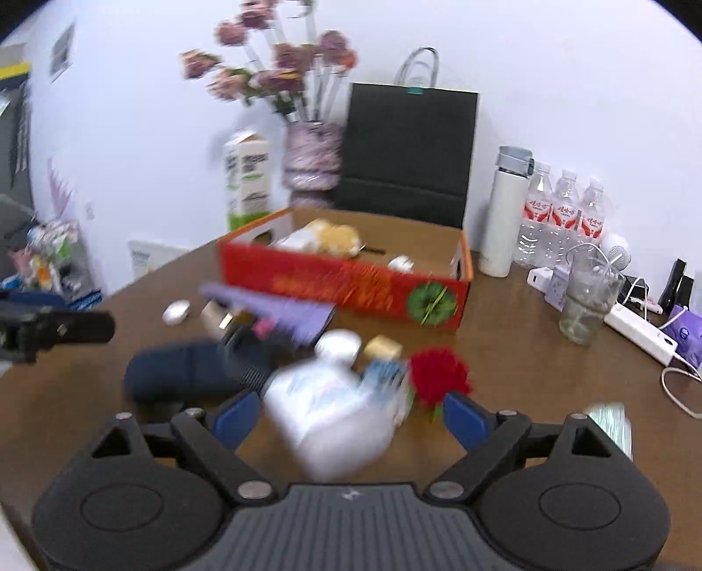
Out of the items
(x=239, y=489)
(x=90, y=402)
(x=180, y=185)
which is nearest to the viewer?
(x=239, y=489)

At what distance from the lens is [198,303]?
399mm

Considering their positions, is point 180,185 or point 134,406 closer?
point 134,406

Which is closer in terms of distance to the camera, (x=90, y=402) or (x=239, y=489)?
(x=239, y=489)

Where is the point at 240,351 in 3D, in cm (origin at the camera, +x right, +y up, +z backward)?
(-9.7, -3.0, -27.0)

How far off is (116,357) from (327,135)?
21.04 inches

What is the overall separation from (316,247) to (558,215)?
1.548 feet

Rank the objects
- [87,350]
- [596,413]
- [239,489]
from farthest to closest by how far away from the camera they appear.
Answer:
1. [87,350]
2. [596,413]
3. [239,489]

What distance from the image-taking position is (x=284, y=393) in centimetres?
22.3

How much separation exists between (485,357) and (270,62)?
804 millimetres

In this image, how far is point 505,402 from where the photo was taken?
0.918 ft

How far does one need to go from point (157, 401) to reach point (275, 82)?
533 mm

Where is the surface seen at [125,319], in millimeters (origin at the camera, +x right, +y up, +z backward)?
(-299, -5, -354)

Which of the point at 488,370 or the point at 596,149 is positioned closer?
the point at 488,370

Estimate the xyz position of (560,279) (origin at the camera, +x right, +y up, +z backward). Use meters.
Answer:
(0.335, 0.059, -0.447)

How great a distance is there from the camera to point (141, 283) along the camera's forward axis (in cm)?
44.2

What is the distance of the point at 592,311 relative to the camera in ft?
1.152

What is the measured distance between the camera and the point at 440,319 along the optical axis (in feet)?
1.213

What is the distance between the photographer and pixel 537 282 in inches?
20.29

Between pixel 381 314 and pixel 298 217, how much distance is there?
30.5 centimetres

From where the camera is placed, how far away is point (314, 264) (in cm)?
37.8

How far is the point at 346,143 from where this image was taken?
0.565m

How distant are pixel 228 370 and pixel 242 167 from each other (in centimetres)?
46.1
